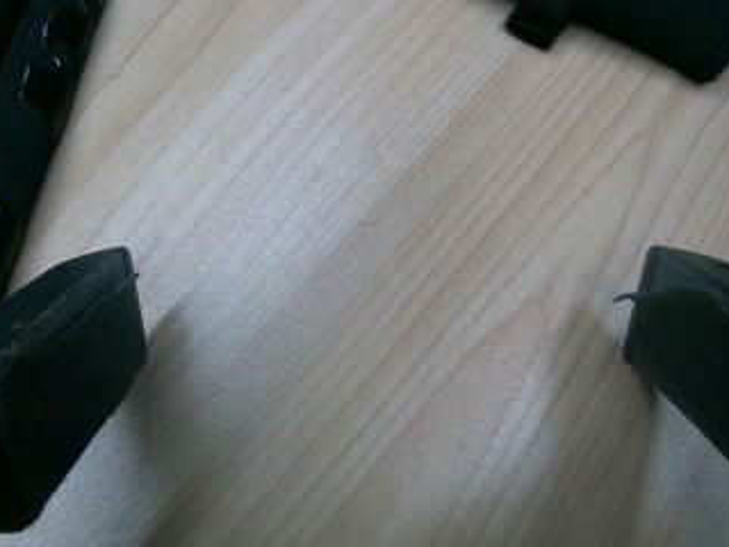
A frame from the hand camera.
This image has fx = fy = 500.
The distance from the camera to pixel x=58, y=393 is 0.060 m.
The distance from the camera to pixel x=30, y=169 is 0.103 m.
The distance from the camera to pixel x=495, y=304 is 0.101 m.
The distance from the camera to pixel x=474, y=105 is 0.121 m.
The distance from the camera to pixel x=422, y=256 is 0.104 m.
The distance from the camera to pixel x=130, y=94 is 0.119 m.
The estimated depth of pixel x=470, y=286 from the camera is 0.102 m.
Measured point to point, pixel x=130, y=94 and pixel x=474, y=105 are 0.084 m apart.
